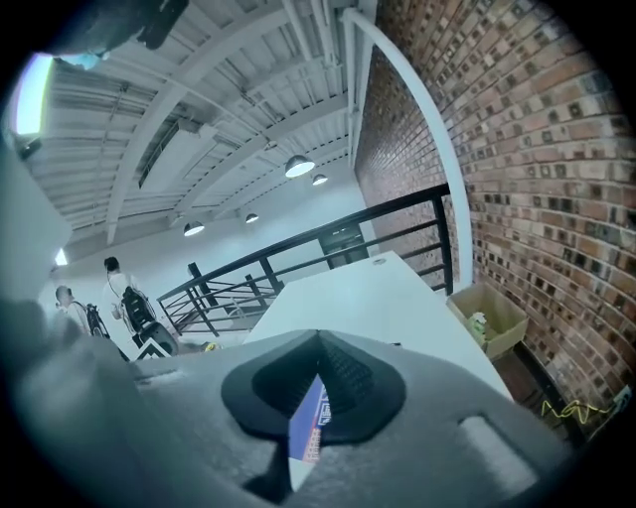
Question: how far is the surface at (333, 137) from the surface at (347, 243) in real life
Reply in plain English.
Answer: Somewhere around 434 centimeters.

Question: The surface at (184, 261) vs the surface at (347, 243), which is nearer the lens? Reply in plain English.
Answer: The surface at (184, 261) is closer to the camera.

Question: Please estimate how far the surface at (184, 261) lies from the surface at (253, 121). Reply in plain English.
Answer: approx 422 centimeters

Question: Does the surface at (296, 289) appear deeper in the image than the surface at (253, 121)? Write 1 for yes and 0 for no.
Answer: 0

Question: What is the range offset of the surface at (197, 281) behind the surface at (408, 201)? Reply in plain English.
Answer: 56 centimeters, approximately.

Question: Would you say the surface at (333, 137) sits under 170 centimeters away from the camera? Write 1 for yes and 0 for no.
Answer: 0

